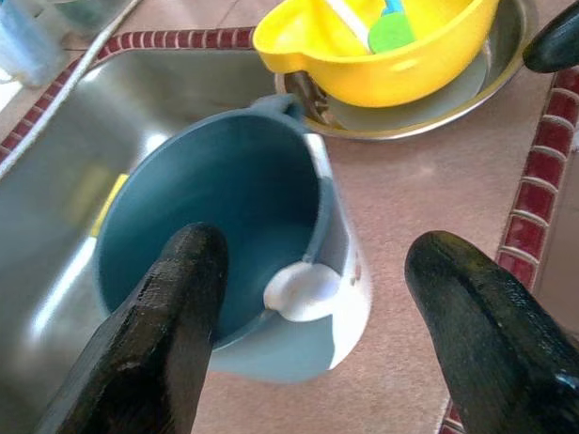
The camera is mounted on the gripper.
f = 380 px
Prompt: Distance from the spot at column 567, row 48 to the spot at column 84, row 132?
[A] 33.8 centimeters [B] 67.4 centimeters [C] 47.7 centimeters [D] 23.9 centimeters
Response: [C]

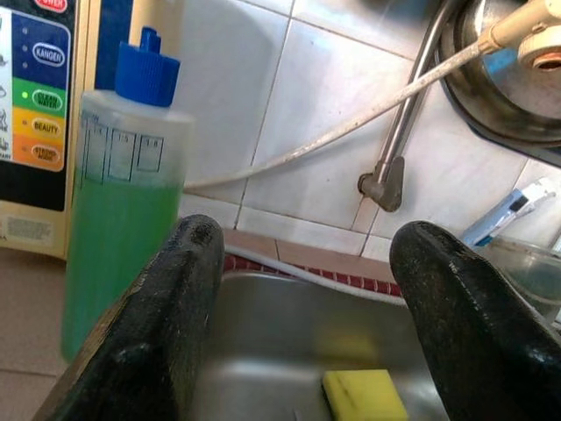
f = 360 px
Prompt: Distance from the spot at column 365, row 36 to the spot at column 332, row 171?
[A] 26.4 centimeters [B] 16.8 centimeters
Response: [B]

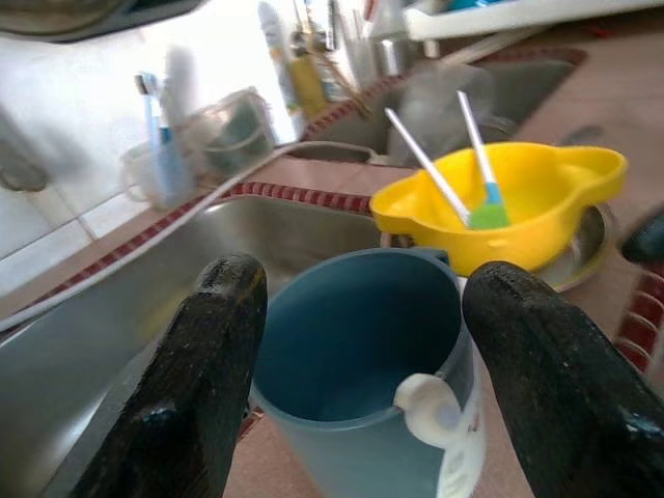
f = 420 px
Prompt: Distance from the spot at column 601, row 175 to the spot at column 263, row 315?
[A] 23.8 centimeters [B] 41.4 centimeters
Response: [A]

